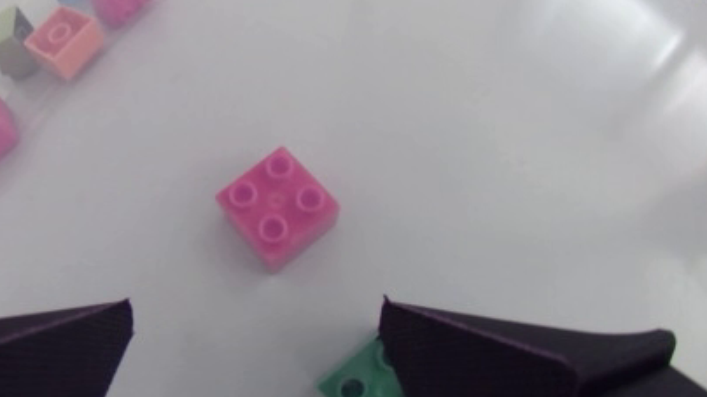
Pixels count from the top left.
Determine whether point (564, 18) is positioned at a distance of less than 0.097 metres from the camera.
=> No.
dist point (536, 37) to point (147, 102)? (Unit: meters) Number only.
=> 0.225
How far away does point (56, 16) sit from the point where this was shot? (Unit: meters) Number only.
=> 0.151
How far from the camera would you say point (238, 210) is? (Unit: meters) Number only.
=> 0.130
